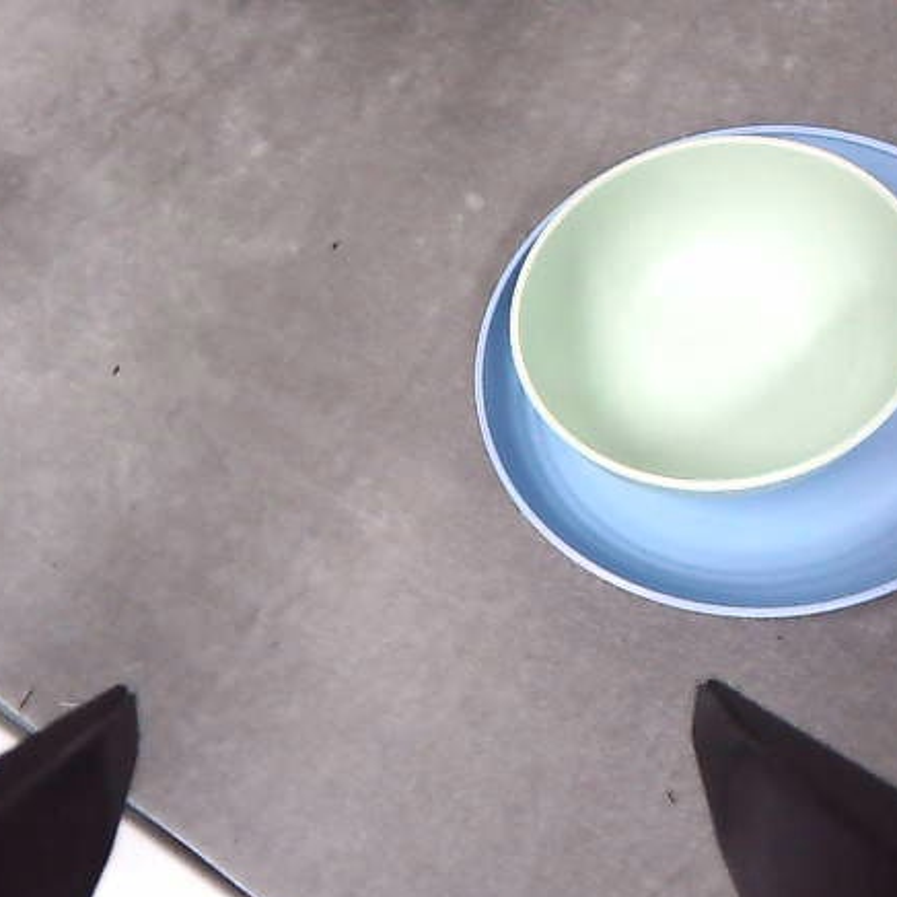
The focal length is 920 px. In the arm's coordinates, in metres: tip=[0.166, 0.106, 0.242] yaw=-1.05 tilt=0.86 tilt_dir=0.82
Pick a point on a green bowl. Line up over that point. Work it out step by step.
Green bowl: pixel (725, 303)
Spot straight below the gripper: (621, 848)
Gap right in the picture ≈ 0.060 m
Gap up in the picture ≈ 0.208 m
Picture right, in the arm's axes = (cos(yaw), sin(yaw)) = (cos(-1.05), sin(-1.05)) = (0.498, -0.867)
Picture up, in the arm's axes = (-sin(yaw), cos(yaw)) = (0.867, 0.498)
Move = gap right × picture right + gap up × picture up = 0.060 × (0.498, -0.867) + 0.208 × (0.867, 0.498) = (0.210, 0.052) m
Target = tip + move = (0.166, 0.106) + (0.210, 0.052) = (0.376, 0.158) m
Length of the move = √(0.210² + 0.052²) = 0.216 m
Lined up already (within 0.02 m)? 0.216 ≥ 0.02, so no
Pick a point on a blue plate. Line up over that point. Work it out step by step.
Blue plate: pixel (832, 540)
Spot straight below the gripper: (621, 848)
Gap right in the picture ≈ 0.082 m
Gap up in the picture ≈ 0.101 m
Picture right, in the arm's axes = (cos(yaw), sin(yaw)) = (cos(-1.05), sin(-1.05)) = (0.498, -0.867)
Picture up, in the arm's axes = (-sin(yaw), cos(yaw)) = (0.867, 0.498)
Move = gap right × picture right + gap up × picture up = 0.082 × (0.498, -0.867) + 0.101 × (0.867, 0.498) = (0.128, -0.021) m
Target = tip + move = (0.166, 0.106) + (0.128, -0.021) = (0.294, 0.085) m
Length of the move = √(0.128² + (-0.021)²) = 0.130 m
Lined up already (within 0.02 m)? 0.130 ≥ 0.02, so no
